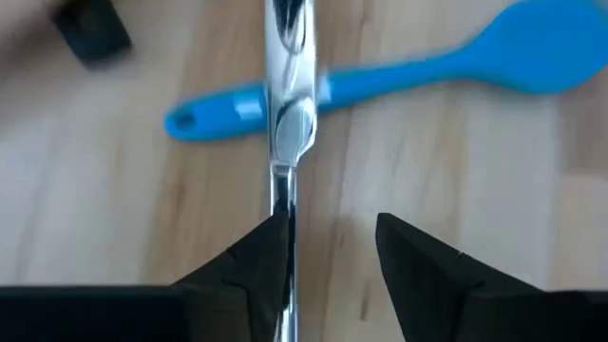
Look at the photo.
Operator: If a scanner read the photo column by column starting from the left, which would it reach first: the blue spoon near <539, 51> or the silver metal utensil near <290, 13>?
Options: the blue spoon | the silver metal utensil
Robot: the silver metal utensil
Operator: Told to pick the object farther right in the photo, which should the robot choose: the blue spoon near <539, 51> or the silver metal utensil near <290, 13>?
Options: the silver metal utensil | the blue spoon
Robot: the blue spoon
